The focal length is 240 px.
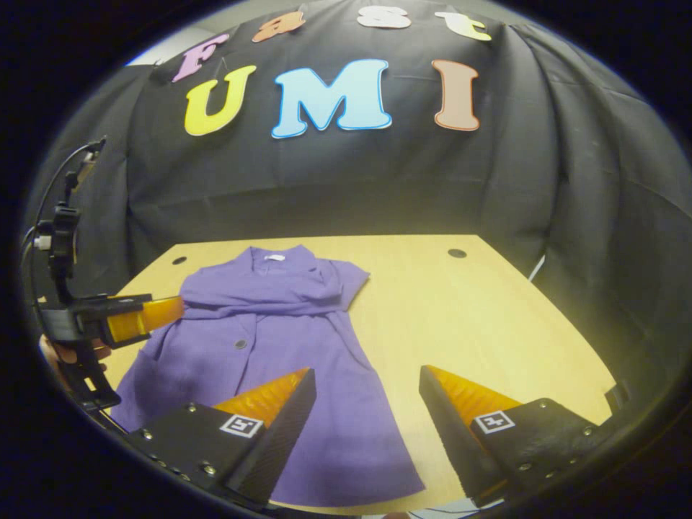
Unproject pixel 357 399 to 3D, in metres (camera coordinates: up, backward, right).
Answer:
(-0.190, -0.229, 0.010)

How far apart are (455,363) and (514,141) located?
74.5cm

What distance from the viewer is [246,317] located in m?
0.364

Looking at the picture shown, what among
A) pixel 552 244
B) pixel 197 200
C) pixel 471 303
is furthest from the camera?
pixel 197 200

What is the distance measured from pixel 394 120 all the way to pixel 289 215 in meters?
0.451

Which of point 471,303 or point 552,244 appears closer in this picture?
point 471,303

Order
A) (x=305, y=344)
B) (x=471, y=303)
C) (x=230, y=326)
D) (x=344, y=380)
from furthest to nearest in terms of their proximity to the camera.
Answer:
(x=471, y=303) → (x=230, y=326) → (x=305, y=344) → (x=344, y=380)

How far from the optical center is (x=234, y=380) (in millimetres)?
245

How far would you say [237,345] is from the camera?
1.006ft

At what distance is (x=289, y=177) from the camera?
2.100 feet

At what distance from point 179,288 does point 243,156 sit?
48.3 centimetres

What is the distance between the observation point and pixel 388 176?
62.0 cm

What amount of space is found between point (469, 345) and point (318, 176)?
607 mm

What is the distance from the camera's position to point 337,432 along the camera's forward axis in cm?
18.6

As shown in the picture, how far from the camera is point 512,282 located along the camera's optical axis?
17.03 inches

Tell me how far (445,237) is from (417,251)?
0.158 m

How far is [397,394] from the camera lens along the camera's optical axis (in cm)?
23.8

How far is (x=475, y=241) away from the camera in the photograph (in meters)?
0.652

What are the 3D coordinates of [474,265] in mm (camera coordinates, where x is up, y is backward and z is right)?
(-16, -514, 321)

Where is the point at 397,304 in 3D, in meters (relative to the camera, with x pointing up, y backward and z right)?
(-0.093, -0.406, 0.093)

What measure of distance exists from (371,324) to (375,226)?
0.419 metres

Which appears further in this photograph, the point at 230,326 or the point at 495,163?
the point at 495,163

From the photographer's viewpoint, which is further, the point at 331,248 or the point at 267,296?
the point at 331,248
